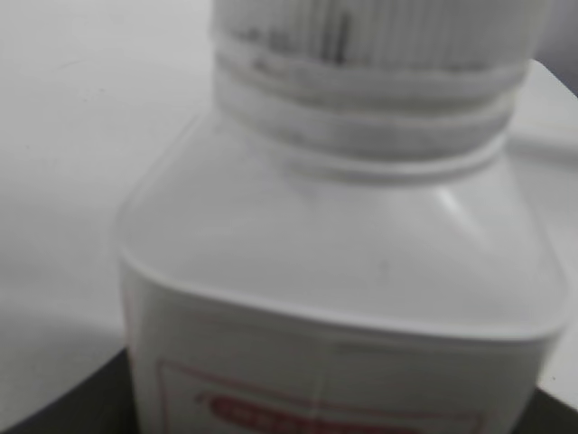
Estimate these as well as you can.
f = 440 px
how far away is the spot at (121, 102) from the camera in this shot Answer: It's 9.1 inches away.
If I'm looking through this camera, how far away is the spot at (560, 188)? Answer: I'd estimate 10.2 inches.
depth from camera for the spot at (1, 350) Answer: It's about 5.5 inches away.
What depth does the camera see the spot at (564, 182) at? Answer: Roughly 10.2 inches from the viewpoint.
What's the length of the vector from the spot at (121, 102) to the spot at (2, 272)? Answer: It's about 4.2 inches.
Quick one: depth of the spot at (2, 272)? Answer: 6.2 inches or so.
